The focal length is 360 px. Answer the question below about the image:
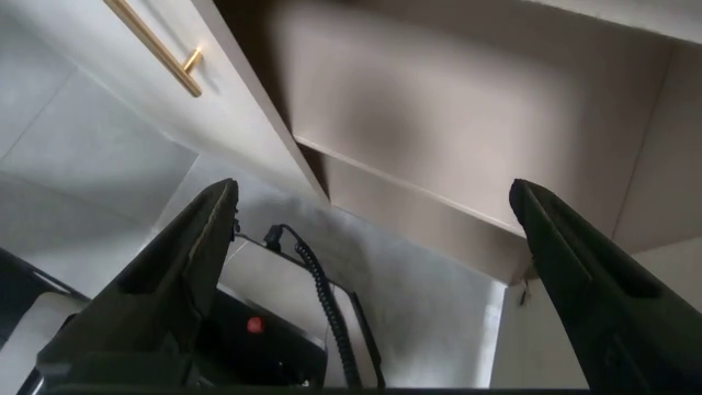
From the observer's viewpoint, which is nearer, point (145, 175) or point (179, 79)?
point (179, 79)

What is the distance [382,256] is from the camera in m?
0.801

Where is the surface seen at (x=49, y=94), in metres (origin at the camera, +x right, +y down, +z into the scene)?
(-0.483, -0.163, 0.568)

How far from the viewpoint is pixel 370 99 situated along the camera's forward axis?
46.0cm

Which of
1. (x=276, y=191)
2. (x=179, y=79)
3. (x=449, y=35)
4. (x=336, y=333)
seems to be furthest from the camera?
(x=276, y=191)

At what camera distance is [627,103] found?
1.320 feet

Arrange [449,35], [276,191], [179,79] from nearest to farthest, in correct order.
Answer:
[179,79]
[449,35]
[276,191]

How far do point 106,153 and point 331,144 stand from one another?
1.675 ft

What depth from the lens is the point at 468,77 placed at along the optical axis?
443 millimetres

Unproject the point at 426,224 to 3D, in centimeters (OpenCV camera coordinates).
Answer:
(14.1, 5.3, 69.1)

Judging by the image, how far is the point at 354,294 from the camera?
0.753 meters

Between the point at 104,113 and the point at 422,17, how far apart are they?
1.924ft

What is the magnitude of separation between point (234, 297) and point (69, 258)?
1.171 ft

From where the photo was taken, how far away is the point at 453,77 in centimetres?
44.7

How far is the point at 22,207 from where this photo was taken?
0.605 m

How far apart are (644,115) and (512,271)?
33.5 centimetres

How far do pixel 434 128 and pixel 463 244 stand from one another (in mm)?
298

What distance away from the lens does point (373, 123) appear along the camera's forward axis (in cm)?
45.3

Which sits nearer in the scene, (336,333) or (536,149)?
(536,149)

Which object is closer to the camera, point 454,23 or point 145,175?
point 454,23

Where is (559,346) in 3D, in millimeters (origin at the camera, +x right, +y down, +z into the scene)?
(229, 165, 396)

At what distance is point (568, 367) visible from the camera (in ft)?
1.197

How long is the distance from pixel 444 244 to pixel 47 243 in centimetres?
74.7
